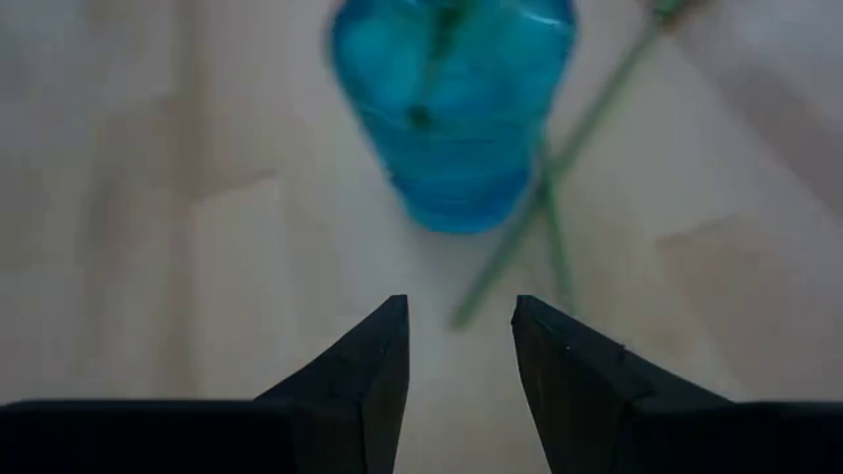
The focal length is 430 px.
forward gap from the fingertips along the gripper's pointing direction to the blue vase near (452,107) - 17mm
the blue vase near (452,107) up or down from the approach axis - up
